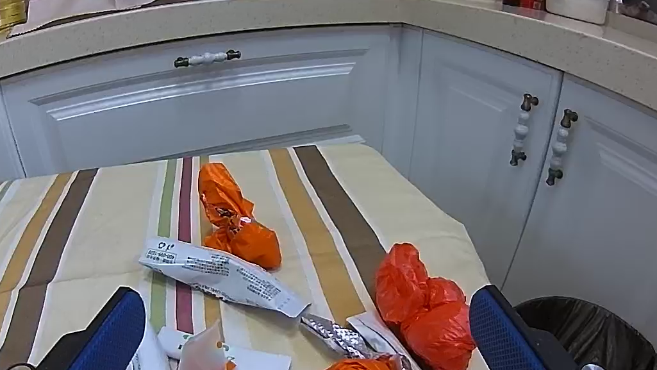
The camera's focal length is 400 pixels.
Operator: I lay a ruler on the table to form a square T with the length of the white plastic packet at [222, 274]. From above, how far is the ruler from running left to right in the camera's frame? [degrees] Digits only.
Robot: 71
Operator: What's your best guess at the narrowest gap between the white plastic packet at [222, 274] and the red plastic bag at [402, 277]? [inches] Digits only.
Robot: 2
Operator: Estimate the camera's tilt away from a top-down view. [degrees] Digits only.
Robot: 60
